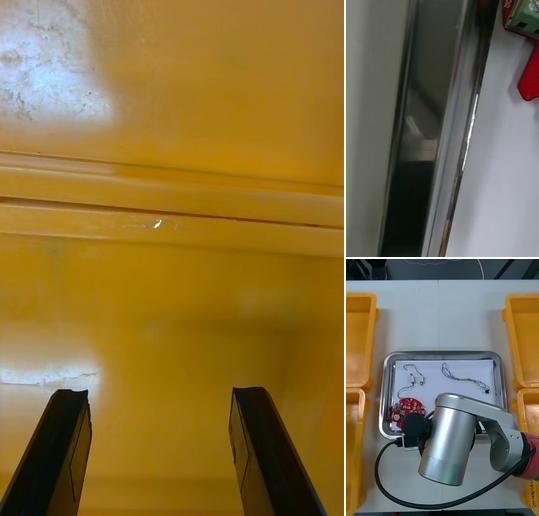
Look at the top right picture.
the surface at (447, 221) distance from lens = 4.5 inches.
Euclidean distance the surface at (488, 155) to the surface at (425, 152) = 1.6 inches.
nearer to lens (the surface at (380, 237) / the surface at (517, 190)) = The surface at (380, 237).
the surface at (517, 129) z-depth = 4.4 inches.
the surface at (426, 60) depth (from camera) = 2.7 inches.
